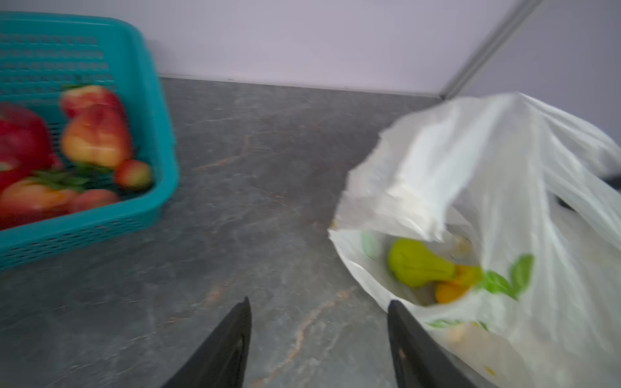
The green fruit at pixel <415, 264> would fall on which page of a book spread, right or left, if the image is printed as-is?
right
Rotating the image by a half turn, which half holds the teal basket at pixel <57, 50>, left or right?
right
Does the teal basket at pixel <57, 50> appear somewhere other than left of the photo's centre?
no
